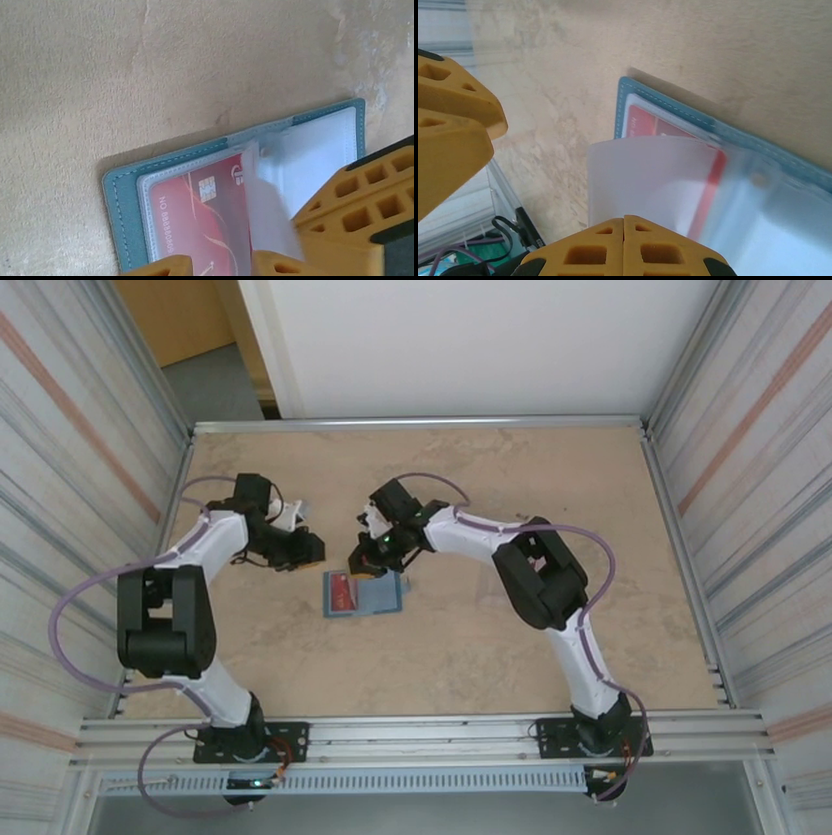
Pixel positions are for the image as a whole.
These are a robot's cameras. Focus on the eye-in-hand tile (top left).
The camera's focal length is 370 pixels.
Q: How far are the pincers' tips from the card holder located at (119, 198)?
[a] 6.7 cm
[b] 16.4 cm
[c] 10.5 cm
[d] 25.6 cm
A: a
